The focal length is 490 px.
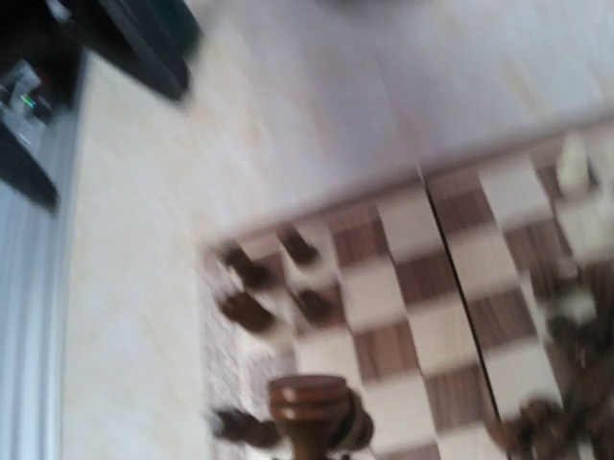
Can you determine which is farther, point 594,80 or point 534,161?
point 594,80

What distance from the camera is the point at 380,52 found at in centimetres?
37.0

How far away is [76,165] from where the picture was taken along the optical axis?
0.449 metres

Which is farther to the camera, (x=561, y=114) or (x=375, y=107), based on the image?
(x=375, y=107)

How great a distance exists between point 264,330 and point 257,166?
0.467ft

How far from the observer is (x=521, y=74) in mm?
312

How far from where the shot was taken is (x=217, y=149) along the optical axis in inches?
15.09

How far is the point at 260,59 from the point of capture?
0.420m

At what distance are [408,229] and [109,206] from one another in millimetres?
263

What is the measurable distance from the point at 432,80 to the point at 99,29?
0.244 metres

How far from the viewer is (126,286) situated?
1.148ft

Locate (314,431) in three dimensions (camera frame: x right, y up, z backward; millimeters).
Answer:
(2, -36, -83)

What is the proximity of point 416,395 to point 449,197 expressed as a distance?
107 mm

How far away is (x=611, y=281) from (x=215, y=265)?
21.8 centimetres

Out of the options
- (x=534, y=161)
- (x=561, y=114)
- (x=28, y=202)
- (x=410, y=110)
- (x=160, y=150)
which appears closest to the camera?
(x=534, y=161)

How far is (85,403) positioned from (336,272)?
0.201 meters

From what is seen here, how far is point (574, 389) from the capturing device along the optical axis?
182mm

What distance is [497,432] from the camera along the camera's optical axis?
0.606 feet

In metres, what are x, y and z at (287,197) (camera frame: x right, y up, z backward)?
(-0.010, 0.022, -0.334)

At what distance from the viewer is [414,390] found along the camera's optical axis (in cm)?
22.0

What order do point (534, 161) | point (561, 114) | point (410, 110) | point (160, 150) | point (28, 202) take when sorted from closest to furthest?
1. point (534, 161)
2. point (561, 114)
3. point (410, 110)
4. point (160, 150)
5. point (28, 202)

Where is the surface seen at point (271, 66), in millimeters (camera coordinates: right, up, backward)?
(-26, 141, -409)

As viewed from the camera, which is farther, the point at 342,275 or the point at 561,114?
the point at 561,114
